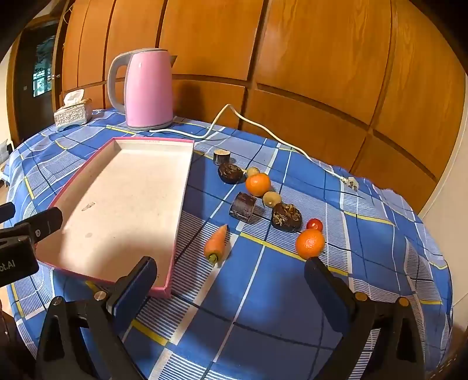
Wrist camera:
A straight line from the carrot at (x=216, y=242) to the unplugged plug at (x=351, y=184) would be 38 cm long.
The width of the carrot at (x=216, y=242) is 2 cm.
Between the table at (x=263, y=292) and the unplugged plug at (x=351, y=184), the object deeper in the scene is the unplugged plug.
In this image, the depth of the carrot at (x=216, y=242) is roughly 19 cm.
